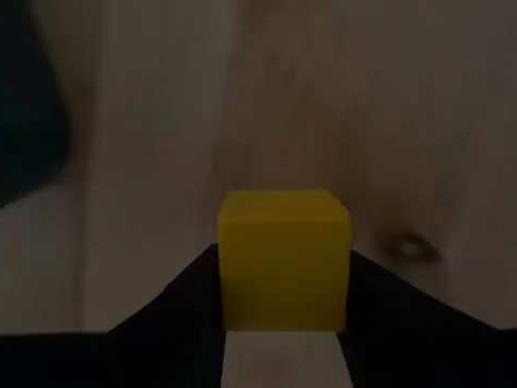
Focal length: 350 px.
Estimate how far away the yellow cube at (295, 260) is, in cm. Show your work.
Actual size ≈ 3.0 cm
Edge pixels: (219, 260), (348, 260)
Size in pixels = 348 - 219 = 129 px
Depth = focal length × actual size / size in pixels = 350 × 3.0 / 129 = 8.1 cm
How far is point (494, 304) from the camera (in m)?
0.14
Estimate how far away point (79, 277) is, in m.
0.15
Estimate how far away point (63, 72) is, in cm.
13.1
